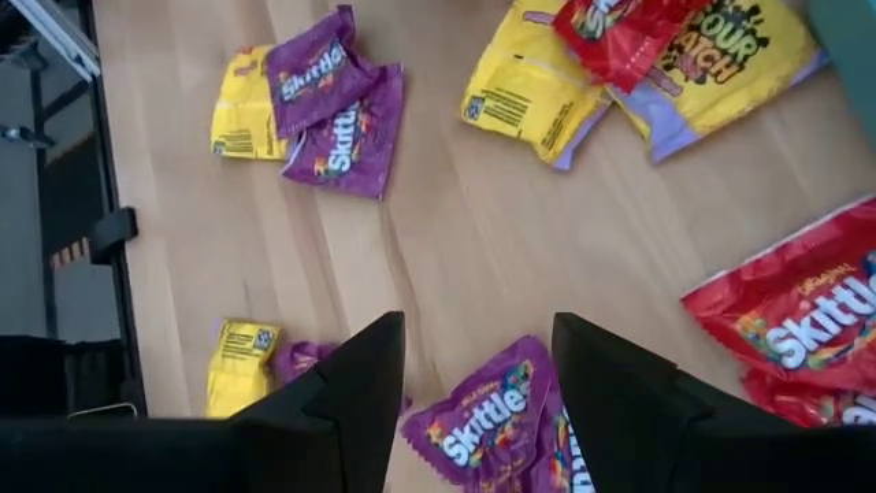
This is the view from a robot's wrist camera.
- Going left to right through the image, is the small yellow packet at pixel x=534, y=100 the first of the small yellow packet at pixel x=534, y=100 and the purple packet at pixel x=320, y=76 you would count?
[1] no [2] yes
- [1] no
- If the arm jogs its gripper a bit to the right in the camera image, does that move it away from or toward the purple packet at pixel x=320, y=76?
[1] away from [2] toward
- [1] away from
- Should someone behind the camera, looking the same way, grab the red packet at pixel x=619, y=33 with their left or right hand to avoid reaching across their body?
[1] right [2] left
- [1] right
